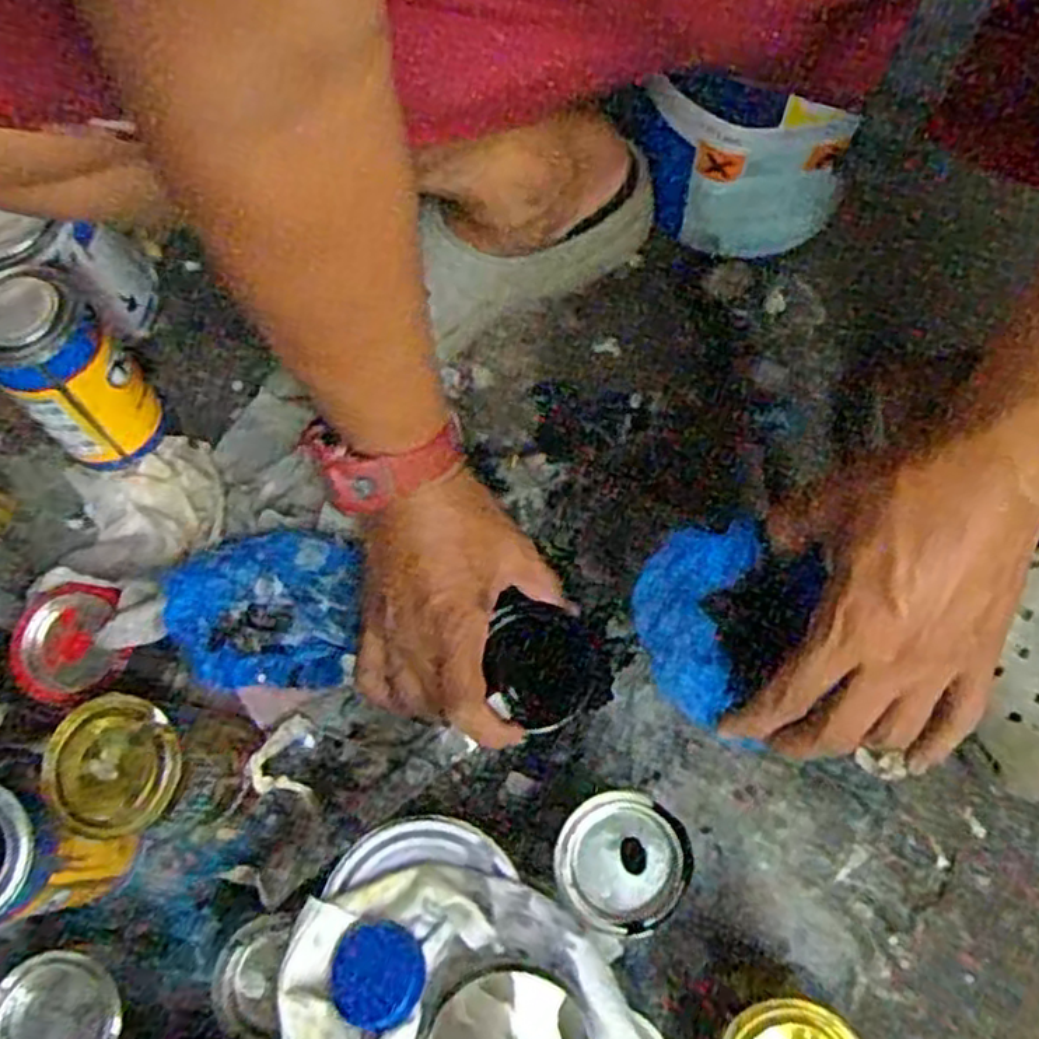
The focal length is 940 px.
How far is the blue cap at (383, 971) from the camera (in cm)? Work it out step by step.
Edge pixels: (377, 919), (377, 1036)
True size ~ 5.6 cm
Apparent size = 1036 - 919 = 117 px
Depth = focal length * true size / apparent size = 940 * 5.6 / 117 = 45.0 cm
